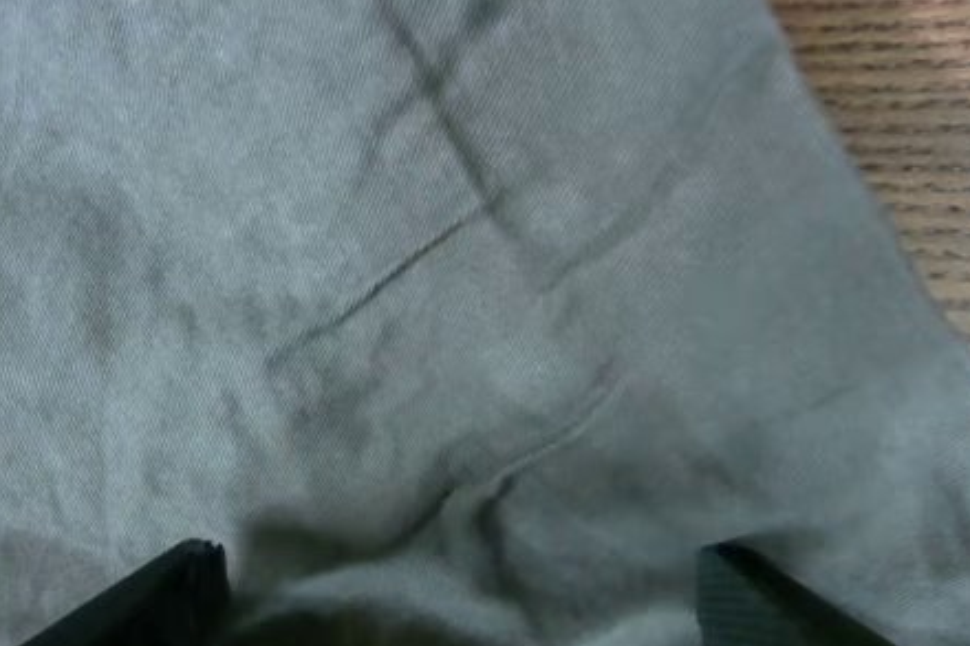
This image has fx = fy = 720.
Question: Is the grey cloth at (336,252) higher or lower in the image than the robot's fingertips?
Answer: higher

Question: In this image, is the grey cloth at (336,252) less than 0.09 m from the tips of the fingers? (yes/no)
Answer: yes

